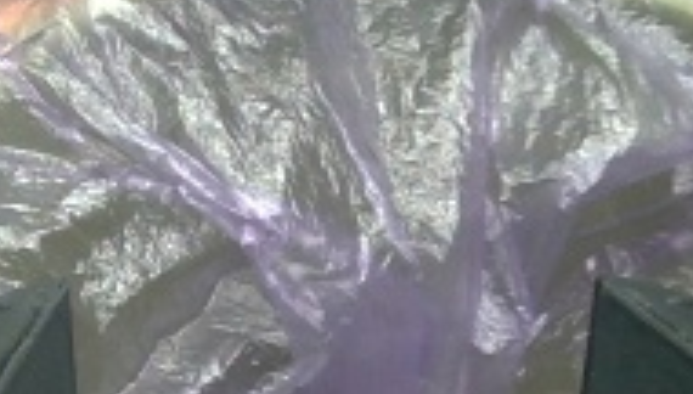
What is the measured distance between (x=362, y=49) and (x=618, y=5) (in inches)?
2.22

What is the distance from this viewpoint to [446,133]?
145 millimetres

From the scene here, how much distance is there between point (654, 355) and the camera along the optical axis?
0.290 feet

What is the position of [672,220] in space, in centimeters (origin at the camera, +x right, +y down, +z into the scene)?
(6.5, 0.5, 16.7)

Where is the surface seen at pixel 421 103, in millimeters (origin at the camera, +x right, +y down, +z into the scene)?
(13, -16, 145)

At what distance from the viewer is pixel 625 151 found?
161mm

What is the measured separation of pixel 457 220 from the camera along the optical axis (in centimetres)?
14.2

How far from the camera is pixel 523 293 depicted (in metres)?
0.15

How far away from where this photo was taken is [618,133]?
0.16 m

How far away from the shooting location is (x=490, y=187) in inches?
5.85

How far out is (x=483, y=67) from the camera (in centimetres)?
15.2

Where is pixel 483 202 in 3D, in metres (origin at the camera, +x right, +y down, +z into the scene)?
(0.024, 0.001, 0.146)

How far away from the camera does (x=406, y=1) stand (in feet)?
0.49

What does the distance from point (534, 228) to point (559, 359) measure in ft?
0.21
